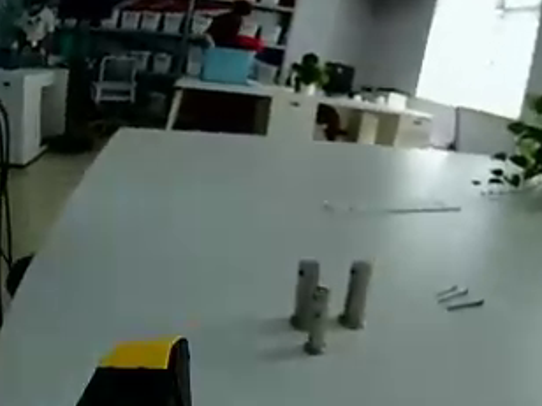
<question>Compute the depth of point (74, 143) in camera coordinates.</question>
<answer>~3439 millimeters</answer>
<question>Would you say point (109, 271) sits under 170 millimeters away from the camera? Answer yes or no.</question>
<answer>No</answer>
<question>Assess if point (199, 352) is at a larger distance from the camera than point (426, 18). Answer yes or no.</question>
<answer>No</answer>
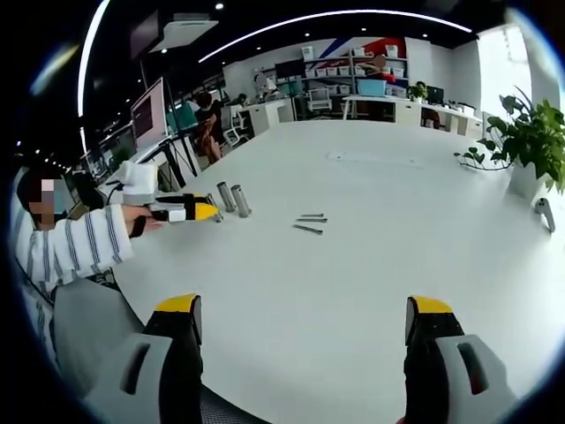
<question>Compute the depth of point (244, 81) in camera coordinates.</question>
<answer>~4662 millimeters</answer>
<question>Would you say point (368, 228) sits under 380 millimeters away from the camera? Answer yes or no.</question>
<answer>Yes</answer>
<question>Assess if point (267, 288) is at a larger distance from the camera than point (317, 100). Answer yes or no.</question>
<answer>No</answer>
